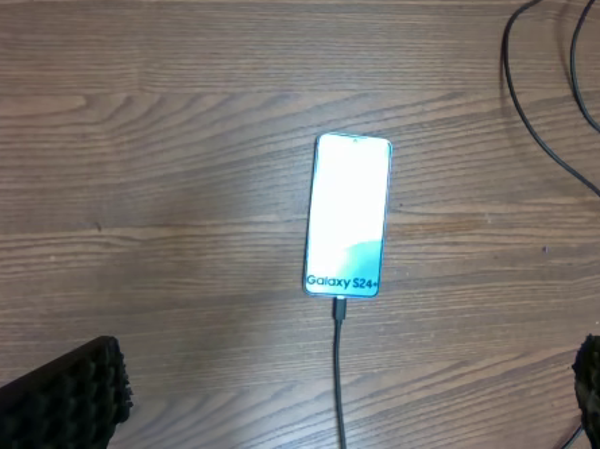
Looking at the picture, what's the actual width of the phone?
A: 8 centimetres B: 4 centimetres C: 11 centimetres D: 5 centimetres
A

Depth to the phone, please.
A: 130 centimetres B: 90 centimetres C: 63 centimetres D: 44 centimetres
D

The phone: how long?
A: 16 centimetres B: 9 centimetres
A

